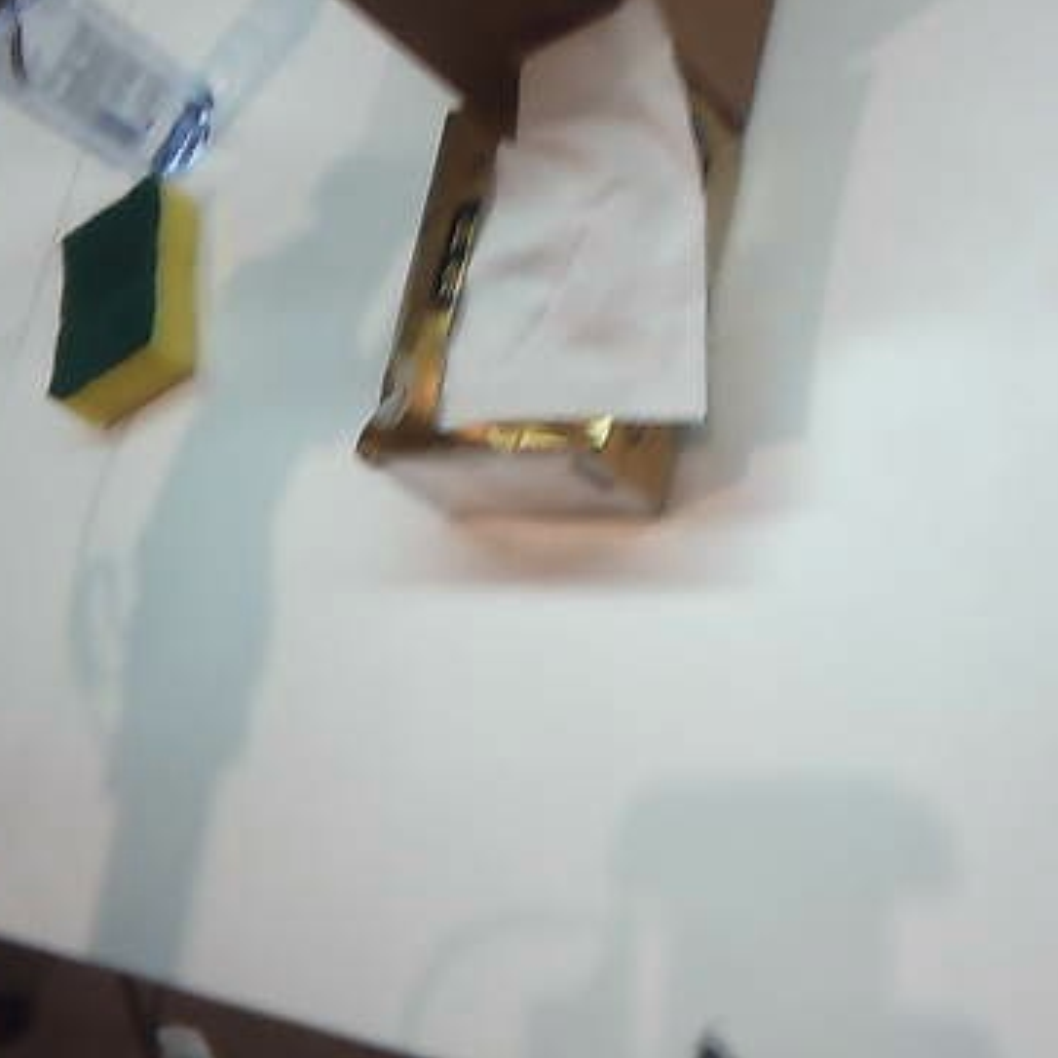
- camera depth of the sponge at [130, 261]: 64.2 centimeters
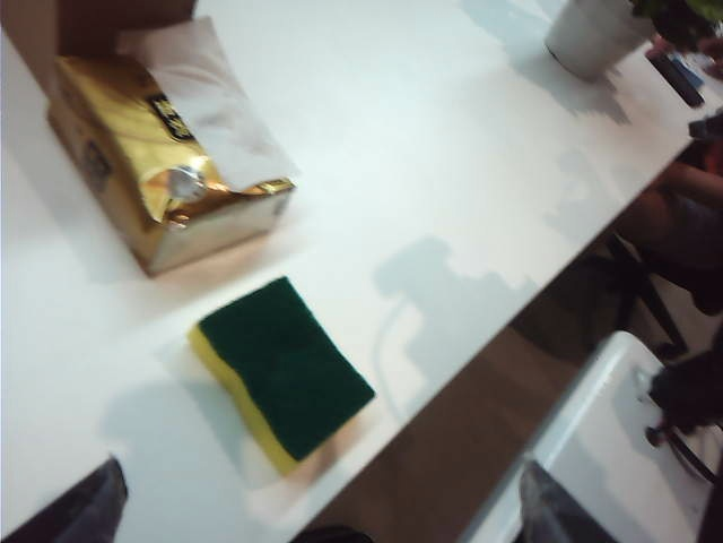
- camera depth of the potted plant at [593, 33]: 79.7 centimeters
